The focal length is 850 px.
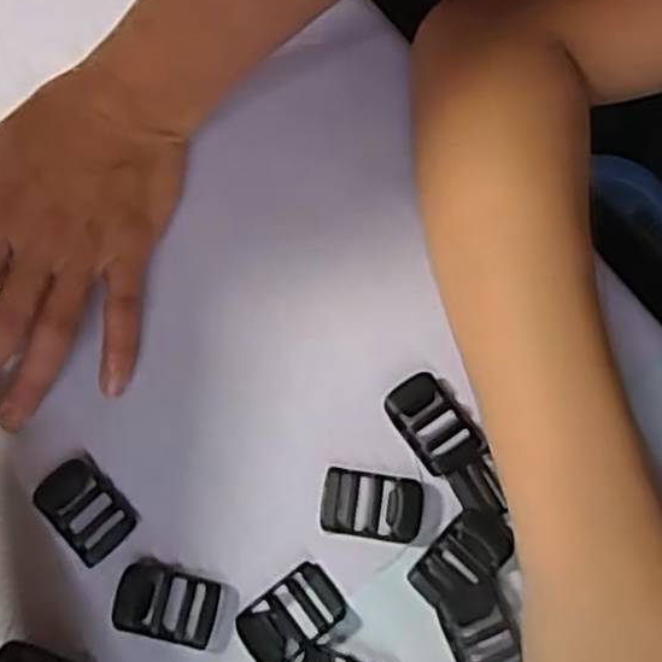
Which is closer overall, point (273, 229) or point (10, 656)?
point (10, 656)

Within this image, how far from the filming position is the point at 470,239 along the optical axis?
32.7 cm

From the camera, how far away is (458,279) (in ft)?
1.080

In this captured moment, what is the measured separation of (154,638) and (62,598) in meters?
0.038

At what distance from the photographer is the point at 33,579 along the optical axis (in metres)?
0.324

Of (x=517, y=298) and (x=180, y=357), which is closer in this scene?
(x=517, y=298)

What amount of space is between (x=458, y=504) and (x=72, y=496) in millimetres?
152

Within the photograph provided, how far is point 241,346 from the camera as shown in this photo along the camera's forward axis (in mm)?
358

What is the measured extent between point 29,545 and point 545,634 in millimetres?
191

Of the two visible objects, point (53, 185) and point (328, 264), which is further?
point (328, 264)

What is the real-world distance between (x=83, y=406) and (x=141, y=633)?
91 mm

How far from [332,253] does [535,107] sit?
10.7cm

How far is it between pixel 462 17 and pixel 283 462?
20.2 cm

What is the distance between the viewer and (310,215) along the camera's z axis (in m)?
0.379

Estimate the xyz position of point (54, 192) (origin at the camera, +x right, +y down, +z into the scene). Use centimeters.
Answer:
(-11.1, -5.6, 33.3)

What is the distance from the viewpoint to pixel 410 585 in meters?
0.333

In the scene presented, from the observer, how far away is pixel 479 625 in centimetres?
32.9

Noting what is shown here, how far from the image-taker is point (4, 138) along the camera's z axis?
341 mm

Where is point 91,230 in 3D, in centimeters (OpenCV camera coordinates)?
(-9.8, -4.1, 34.0)

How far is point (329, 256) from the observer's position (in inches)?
14.73

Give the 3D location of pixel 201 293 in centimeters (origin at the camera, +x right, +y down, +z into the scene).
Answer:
(-5.6, -1.6, 36.3)
